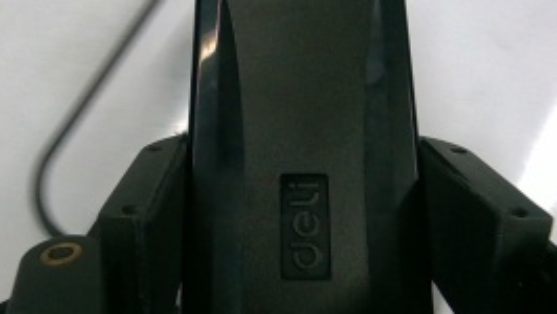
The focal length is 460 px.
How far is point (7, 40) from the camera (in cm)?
14.7
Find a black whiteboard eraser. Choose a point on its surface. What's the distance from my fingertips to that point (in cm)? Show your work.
Where the fingertips would meet: pixel (300, 172), depth: about 11.4 cm
Black whiteboard eraser: pixel (304, 174), depth: about 8.2 cm
Ahead = object depth - fingertip depth = 8.2 - 11.4 = -3.2 cm
Right of the fingertips: about -0.2 cm
Down from the fingertips: about -0.2 cm
Distance = sqrt(ahead^2 + right^2 + down^2) = sqrt((-3.2)^2 + (-0.2)^2 + (-0.2)^2) = 3.2 cm
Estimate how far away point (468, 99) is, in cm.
12.9
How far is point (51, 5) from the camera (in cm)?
15.0
